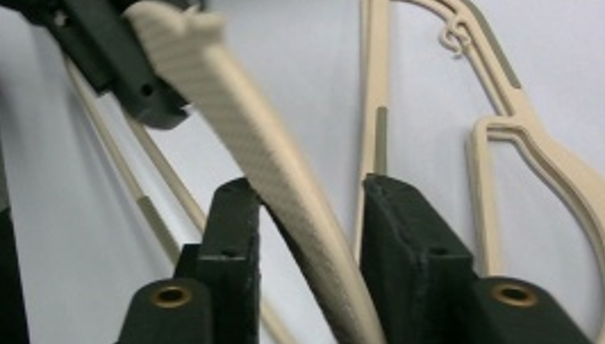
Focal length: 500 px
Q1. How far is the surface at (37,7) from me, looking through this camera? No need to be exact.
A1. 12 cm

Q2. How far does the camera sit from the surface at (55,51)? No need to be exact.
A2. 33 cm

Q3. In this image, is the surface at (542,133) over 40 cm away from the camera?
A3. no

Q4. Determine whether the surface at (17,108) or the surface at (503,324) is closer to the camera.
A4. the surface at (503,324)

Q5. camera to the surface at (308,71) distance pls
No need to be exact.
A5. 31 cm

